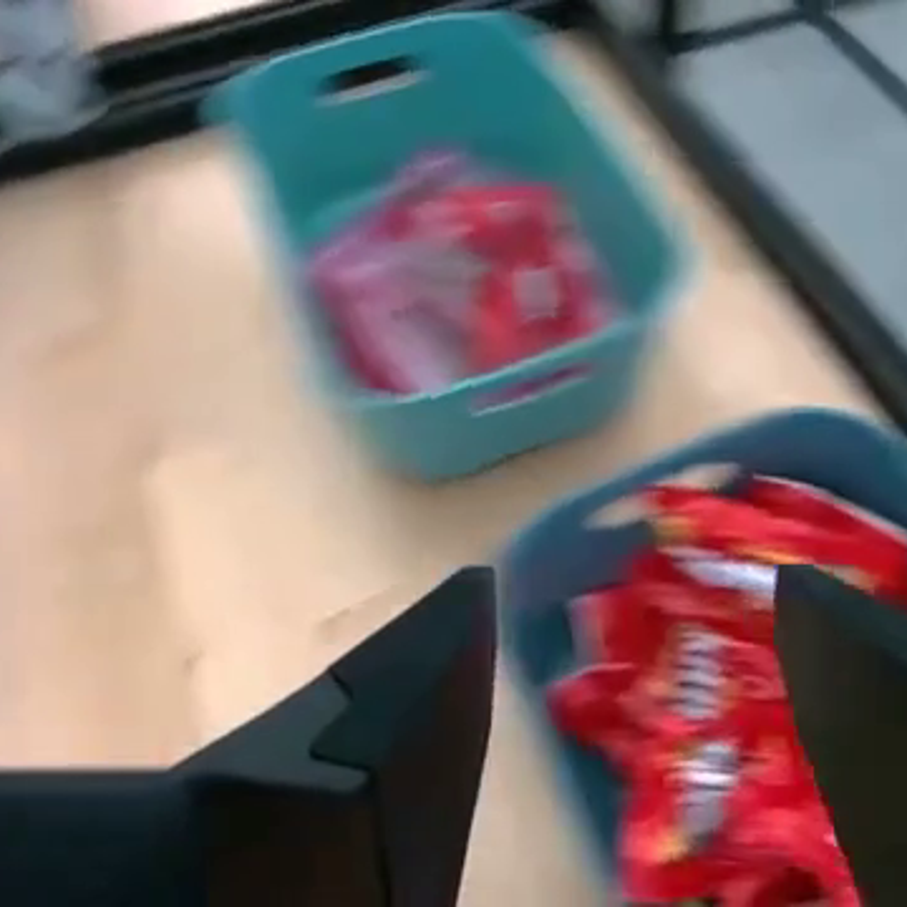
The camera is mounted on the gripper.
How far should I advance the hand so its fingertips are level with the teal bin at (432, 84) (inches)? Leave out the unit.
13.4

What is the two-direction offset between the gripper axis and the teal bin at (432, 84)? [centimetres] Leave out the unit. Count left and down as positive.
[7.3, -8.7]

